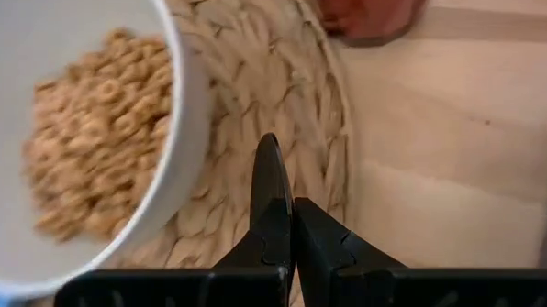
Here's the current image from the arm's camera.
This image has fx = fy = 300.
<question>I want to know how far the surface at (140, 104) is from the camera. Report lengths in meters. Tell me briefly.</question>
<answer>The distance between the lens and the surface at (140, 104) is 0.152 m.</answer>
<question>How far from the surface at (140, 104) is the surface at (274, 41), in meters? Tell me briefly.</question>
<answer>From the surface at (274, 41) to the surface at (140, 104) it is 0.089 m.</answer>
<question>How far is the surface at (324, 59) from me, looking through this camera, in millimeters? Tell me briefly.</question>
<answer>The estimated depth of the surface at (324, 59) from the camera is 177 mm.</answer>
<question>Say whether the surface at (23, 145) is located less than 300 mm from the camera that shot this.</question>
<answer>yep</answer>
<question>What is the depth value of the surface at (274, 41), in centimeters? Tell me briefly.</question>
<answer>In camera coordinates, the surface at (274, 41) has a depth of 18.5 cm.</answer>
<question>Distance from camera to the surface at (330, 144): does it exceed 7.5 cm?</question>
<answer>yep</answer>
